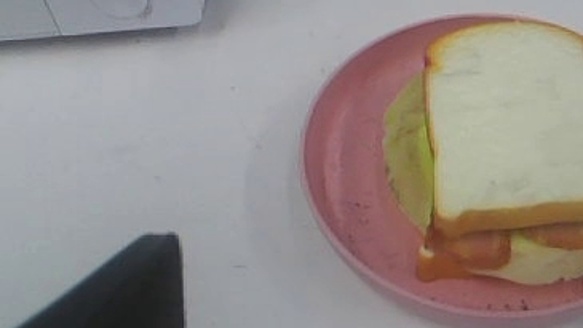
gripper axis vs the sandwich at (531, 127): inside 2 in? nope
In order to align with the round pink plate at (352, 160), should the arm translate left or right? left
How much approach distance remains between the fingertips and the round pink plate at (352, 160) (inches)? 13 in
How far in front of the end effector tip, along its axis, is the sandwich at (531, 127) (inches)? 11 in
